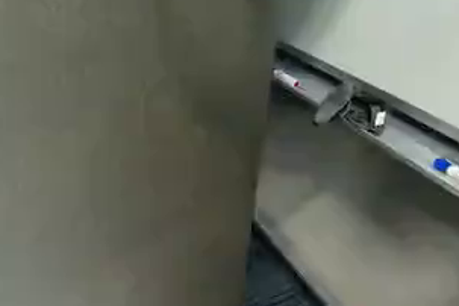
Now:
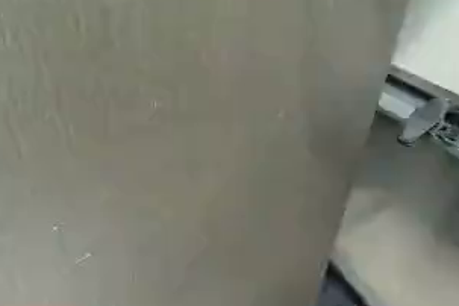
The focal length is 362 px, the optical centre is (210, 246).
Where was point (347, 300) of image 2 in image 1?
[289, 280]
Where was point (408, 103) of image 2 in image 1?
[321, 89]
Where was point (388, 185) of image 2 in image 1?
[320, 170]
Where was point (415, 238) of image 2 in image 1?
[345, 218]
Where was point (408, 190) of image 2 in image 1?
[337, 173]
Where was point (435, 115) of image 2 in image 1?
[342, 99]
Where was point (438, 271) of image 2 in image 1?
[365, 247]
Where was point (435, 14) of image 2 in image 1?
[341, 7]
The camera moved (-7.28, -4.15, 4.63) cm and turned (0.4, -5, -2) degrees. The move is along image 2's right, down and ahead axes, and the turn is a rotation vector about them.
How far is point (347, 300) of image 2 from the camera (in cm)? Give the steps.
Same point in image 1: (289, 280)
Lens distortion: small
Without the rotation = (289, 280) rotated by (-0.4, 5, 2) degrees = (322, 287)
Shift in x = 322 - 347 = -25 px
Pixels from centre = 322 - 210 = 112 px
Depth = (focal length · move right - pixels from centre · move ahead) / shift = (362 · (-7.28) - 112 · 4.63) / (-25) = (-2635.36 - 518.56) / (-25) = -3153.92 / (-25) = 126.2 cm
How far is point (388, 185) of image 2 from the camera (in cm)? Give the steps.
Same point in image 1: (320, 170)
Lens distortion: small
Without the rotation = (320, 170) rotated by (-0.4, 5, 2) degrees = (358, 175)
Shift in x = 358 - 388 = -30 px
Pixels from centre = 358 - 210 = 148 px
Depth = (focal length · move right - pixels from centre · move ahead) / shift = (362 · (-7.28) - 148 · 4.63) / (-30) = (-2635.36 - 685.24) / (-30) = -3320.6 / (-30) = 110.7 cm
